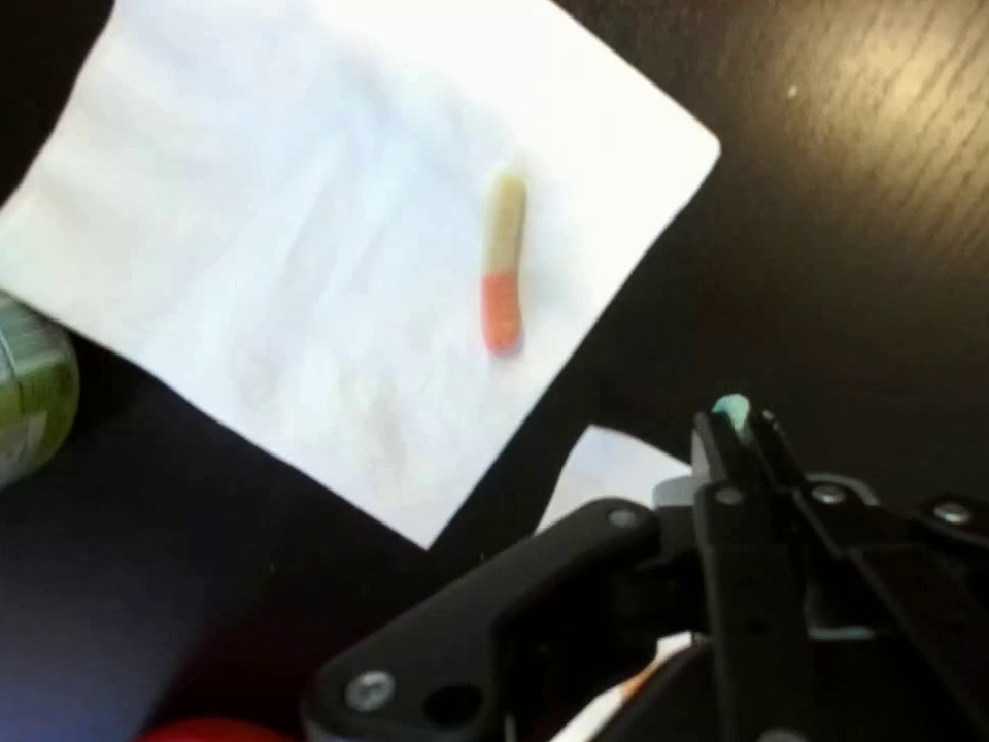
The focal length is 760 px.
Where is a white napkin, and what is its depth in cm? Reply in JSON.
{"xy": [235, 228], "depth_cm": 23.8}
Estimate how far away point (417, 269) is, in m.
0.240
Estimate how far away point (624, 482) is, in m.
0.258
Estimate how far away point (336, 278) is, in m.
0.241
